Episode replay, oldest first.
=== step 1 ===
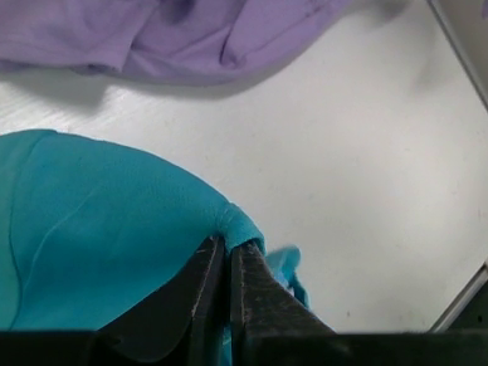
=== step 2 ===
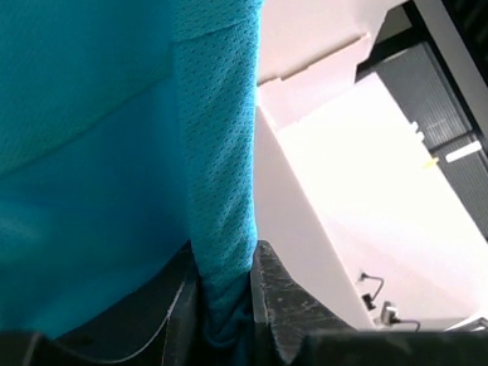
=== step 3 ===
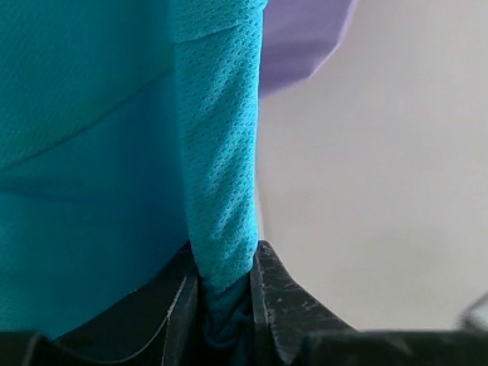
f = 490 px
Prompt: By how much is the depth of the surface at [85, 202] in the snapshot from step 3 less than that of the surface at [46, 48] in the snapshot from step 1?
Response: 182 millimetres

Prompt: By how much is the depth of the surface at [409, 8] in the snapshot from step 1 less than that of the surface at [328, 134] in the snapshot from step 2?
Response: 1470 millimetres

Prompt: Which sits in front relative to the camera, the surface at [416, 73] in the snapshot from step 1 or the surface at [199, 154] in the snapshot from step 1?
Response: the surface at [199, 154] in the snapshot from step 1

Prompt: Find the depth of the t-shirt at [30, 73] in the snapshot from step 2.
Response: 140 millimetres

